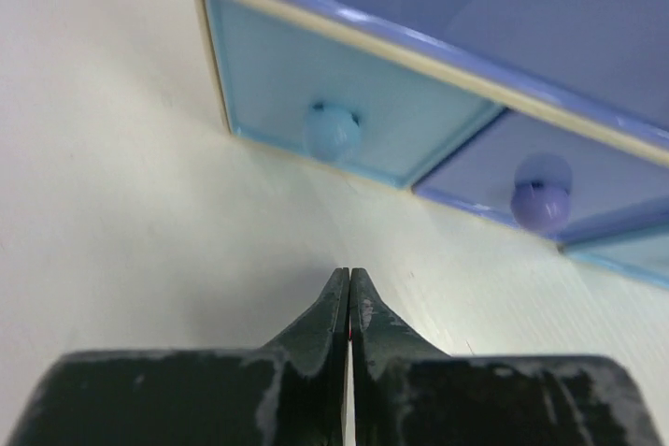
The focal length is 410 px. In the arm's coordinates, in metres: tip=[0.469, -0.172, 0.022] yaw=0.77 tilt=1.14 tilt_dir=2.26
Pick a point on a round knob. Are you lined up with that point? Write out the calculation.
Round knob: at (331, 137)
Where the gripper would land if lowered straight down: (346, 279)
Gap right in the picture ~ -0.013 m
Gap up in the picture ~ 0.036 m
Picture right, in the arm's axes = (cos(yaw), sin(yaw)) = (cos(0.77), sin(0.77)) = (0.718, 0.696)
Picture up, in the arm's axes = (-sin(yaw), cos(yaw)) = (-0.696, 0.718)
Move = gap right * picture right + gap up * picture up = -0.013 * (0.718, 0.696) + 0.036 * (-0.696, 0.718) = (-0.034, 0.017) m
New position = tip + move = (0.469, -0.172) + (-0.034, 0.017) = (0.435, -0.155) m
Length of the move = sqrt((-0.034)**2 + 0.017**2) = 0.038 m
Lined up (within 0.02 m)? 0.038 >= 0.02, so no
